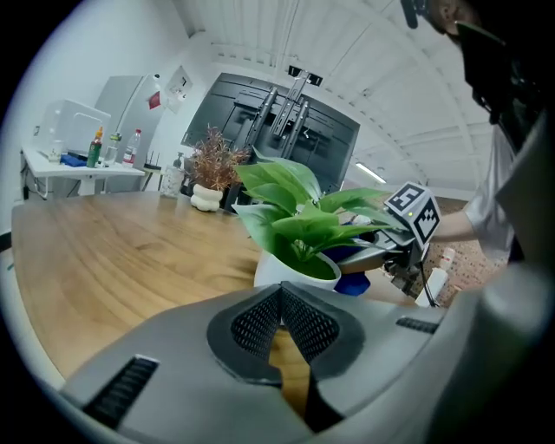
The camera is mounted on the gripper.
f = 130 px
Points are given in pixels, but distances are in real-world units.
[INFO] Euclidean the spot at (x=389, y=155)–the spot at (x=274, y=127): 345 cm.
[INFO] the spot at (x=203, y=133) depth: 75 cm.
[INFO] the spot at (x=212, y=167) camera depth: 38 cm.
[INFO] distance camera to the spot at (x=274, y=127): 70 cm.
